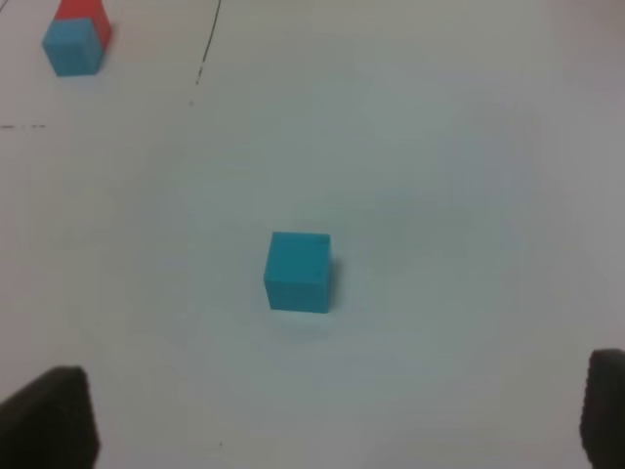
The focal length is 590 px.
Ignoring left-right and up-down, how far ahead of the fingers along the gripper's axis is the cyan cube at 298,271? Round it. Answer: About 10 inches, forward only.
